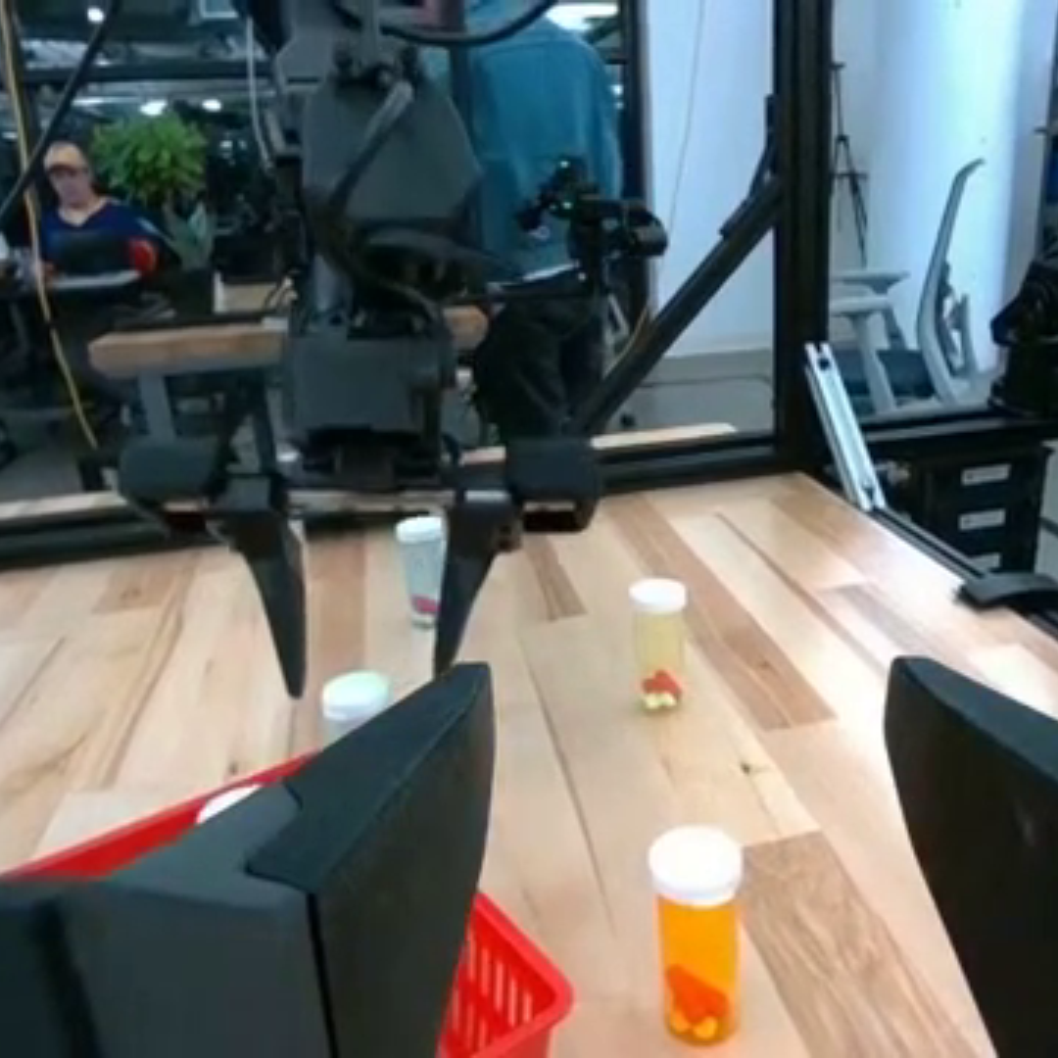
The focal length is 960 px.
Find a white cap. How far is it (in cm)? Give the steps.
Position in the image: (695, 853)
Edge pixels: (650, 866), (742, 866)
Size in pixels = 742 - 650 = 92 px
Actual size ≈ 2.6 cm
Distance from the camera = focal length · actual size / size in pixels = 960 · 2.6 / 92 = 27.1 cm
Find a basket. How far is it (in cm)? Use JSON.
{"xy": [509, 1000], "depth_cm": 25.0}
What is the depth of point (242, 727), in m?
0.482
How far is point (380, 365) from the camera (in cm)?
33.8
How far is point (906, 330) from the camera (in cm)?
348.2
